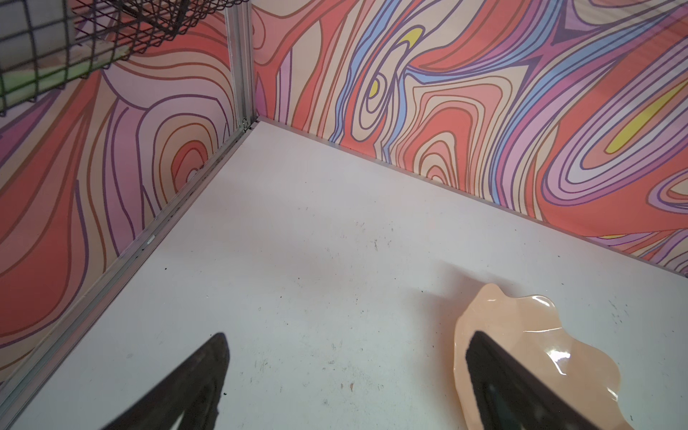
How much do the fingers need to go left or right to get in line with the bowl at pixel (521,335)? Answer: right 27.2 centimetres
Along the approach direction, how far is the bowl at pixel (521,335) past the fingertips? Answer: 18.4 centimetres
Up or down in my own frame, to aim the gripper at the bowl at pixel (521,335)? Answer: down
